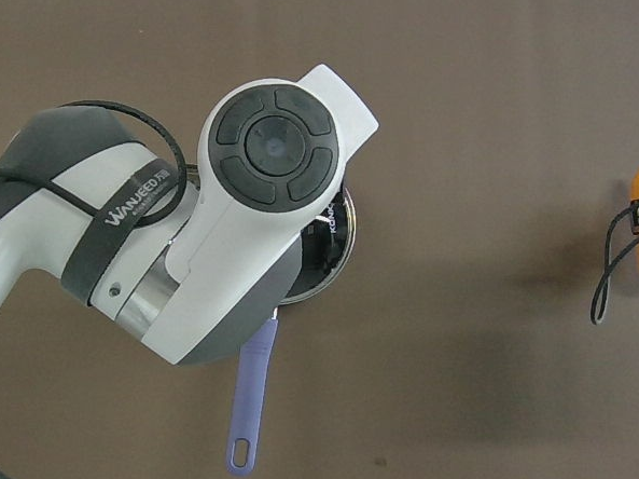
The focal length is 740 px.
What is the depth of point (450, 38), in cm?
92.6
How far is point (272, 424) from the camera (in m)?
0.86
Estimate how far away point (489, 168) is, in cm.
89.7
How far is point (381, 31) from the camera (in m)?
0.92
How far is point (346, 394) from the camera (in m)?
0.86
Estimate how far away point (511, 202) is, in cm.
89.4
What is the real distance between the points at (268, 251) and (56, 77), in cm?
59.4
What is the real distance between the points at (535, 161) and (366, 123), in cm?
44.1
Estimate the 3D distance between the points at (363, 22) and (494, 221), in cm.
29.6
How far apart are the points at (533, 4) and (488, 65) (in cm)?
9.7
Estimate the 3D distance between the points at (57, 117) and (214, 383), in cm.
49.0
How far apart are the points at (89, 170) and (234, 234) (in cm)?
9.2
